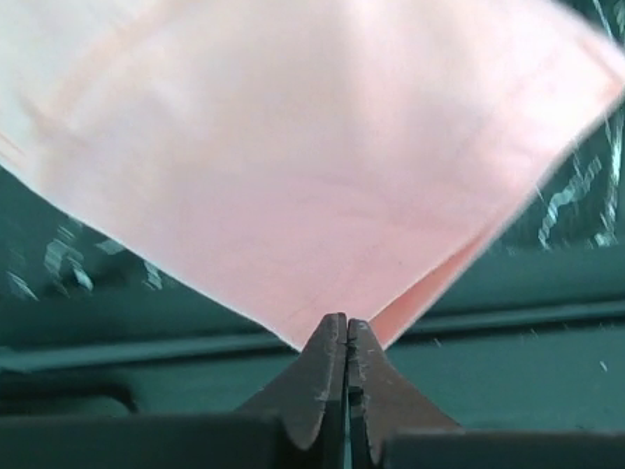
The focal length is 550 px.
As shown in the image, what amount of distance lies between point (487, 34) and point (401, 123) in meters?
0.05

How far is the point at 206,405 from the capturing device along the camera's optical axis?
0.28 m

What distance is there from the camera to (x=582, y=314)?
24.6cm

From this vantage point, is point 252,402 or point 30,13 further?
point 30,13

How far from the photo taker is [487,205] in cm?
23.0

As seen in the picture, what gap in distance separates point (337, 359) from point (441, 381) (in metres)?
0.17

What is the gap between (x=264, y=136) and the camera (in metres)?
0.23

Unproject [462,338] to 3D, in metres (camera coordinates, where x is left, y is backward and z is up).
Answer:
(-0.072, -0.254, -0.050)

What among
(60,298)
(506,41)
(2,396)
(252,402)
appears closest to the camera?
(252,402)

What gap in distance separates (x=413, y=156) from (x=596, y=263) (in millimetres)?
99

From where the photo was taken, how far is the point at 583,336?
0.25m

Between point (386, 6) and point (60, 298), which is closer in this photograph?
point (386, 6)

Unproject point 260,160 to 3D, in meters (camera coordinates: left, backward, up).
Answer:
(0.021, -0.235, 0.031)

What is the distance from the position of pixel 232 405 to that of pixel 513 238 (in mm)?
160

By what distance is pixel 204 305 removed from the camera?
260 millimetres

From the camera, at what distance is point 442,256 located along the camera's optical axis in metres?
0.24

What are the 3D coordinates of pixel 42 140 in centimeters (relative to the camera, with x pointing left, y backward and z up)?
(11.3, -23.9, 3.9)

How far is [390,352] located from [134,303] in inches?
4.87

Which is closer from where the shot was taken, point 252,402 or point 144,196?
point 252,402

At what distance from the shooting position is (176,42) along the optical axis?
0.22m

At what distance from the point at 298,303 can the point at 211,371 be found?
0.06 m

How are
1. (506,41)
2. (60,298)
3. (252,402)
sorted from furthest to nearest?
(60,298), (506,41), (252,402)

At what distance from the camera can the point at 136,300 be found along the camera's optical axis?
0.26 m
